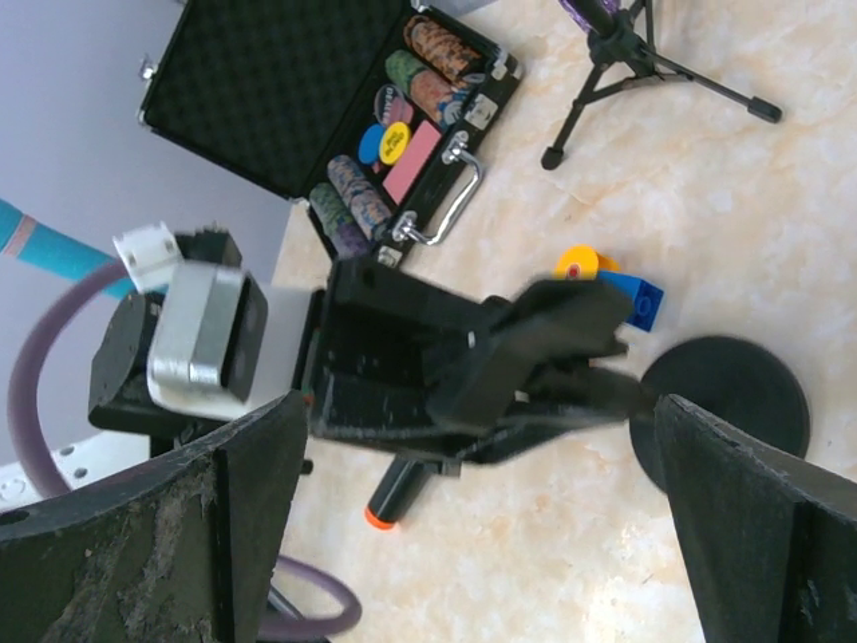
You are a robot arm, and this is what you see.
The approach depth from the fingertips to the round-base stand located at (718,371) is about 13.1 cm.
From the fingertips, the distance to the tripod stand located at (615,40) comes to 35.0 cm.
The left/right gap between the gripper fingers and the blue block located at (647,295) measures 10.9 cm right.
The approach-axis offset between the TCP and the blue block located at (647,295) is 19.3 cm.
